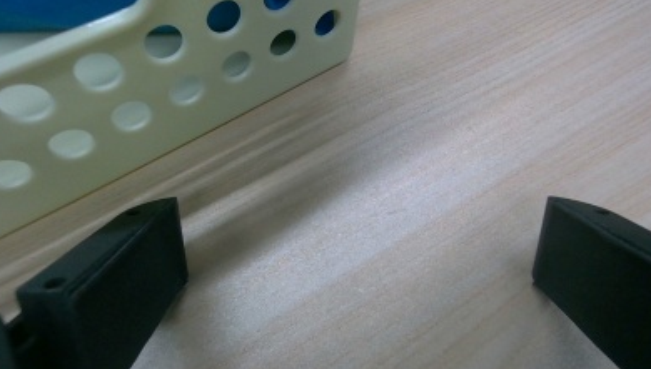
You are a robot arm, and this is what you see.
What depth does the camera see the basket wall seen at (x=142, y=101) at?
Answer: 3.5in.
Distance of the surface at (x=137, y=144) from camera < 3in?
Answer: No.
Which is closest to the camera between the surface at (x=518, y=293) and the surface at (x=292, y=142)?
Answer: The surface at (x=518, y=293).
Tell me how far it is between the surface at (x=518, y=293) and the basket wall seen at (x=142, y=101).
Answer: 4.3in.
